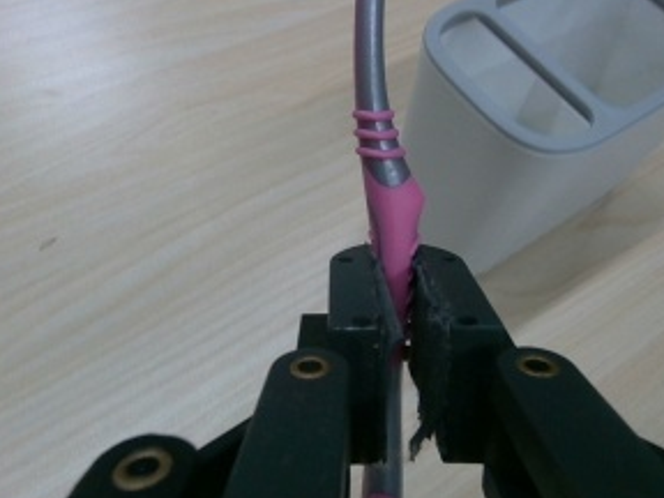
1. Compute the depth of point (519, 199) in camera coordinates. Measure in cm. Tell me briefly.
About 19.3 centimetres.
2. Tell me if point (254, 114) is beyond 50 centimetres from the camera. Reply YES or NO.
NO.
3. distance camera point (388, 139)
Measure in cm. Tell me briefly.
Approximately 9.2 centimetres.
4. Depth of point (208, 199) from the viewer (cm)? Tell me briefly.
Looks like 27.7 centimetres.
